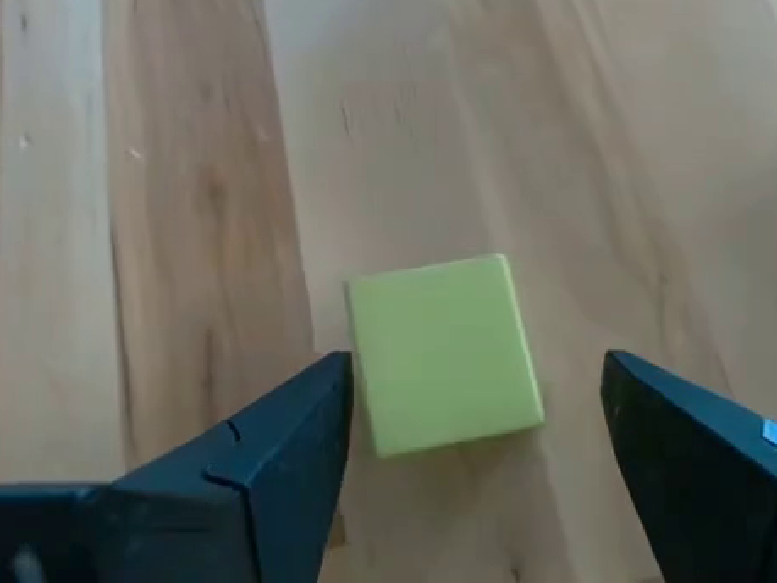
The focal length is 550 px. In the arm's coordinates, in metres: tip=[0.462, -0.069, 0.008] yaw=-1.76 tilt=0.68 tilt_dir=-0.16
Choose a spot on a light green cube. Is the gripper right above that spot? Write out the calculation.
Light green cube: pixel (442, 355)
Spot straight below the gripper: (484, 371)
Error right in the image ≈ -0.008 m
Error up in the image ≈ 0.000 m
Image right, in the arm's axes = (cos(yaw), sin(yaw)) = (cos(-1.76), sin(-1.76)) = (-0.188, -0.982)
Image up, in the arm's axes = (-sin(yaw), cos(yaw)) = (0.982, -0.188)
Move = error right × image right + error up × image up = -0.008 × (-0.188, -0.982) + 0.000 × (0.982, -0.188) = (0.002, 0.008) m
New position = tip + move = (0.462, -0.069) + (0.002, 0.008) = (0.464, -0.061) m
Distance to move = √(0.002² + 0.008²) = 0.008 m
Lined up (within 0.02 m)? 0.008 < 0.02, so yes
